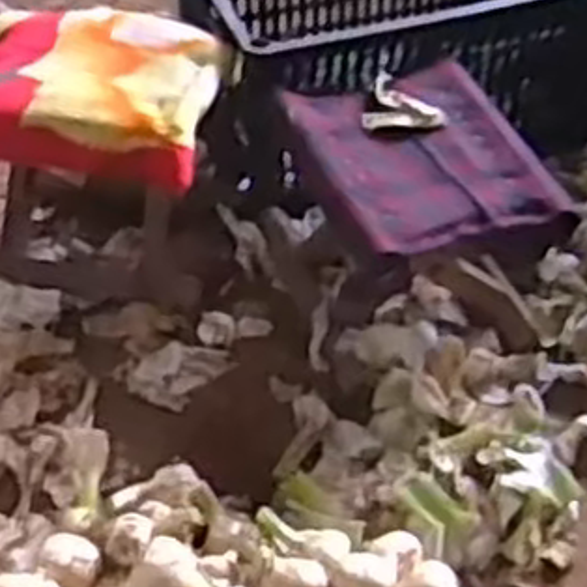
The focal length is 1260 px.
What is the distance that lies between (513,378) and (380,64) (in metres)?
0.354

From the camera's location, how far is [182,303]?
1.356 m

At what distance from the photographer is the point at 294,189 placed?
1.438 metres

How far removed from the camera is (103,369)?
130.2 cm

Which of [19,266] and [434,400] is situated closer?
[434,400]

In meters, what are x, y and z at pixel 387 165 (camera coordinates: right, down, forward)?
(0.090, -0.122, 1.225)

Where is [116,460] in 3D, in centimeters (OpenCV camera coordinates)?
(-17.3, 16.4, 121.8)

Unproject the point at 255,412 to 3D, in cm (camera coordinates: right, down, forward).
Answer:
(-3.9, 12.0, 126.0)

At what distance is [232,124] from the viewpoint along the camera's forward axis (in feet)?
4.857

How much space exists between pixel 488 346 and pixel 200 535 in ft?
1.288

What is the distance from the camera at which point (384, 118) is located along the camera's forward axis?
4.168 ft

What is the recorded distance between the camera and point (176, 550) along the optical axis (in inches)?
39.17

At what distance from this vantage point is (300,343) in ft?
4.363

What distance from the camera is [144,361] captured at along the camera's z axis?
1.311 m

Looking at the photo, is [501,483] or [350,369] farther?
[350,369]

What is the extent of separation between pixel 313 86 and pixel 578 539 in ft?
1.796

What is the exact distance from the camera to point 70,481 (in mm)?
1162

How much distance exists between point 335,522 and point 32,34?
0.618 m

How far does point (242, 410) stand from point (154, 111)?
308 mm

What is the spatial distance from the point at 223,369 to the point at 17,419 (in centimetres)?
21.8
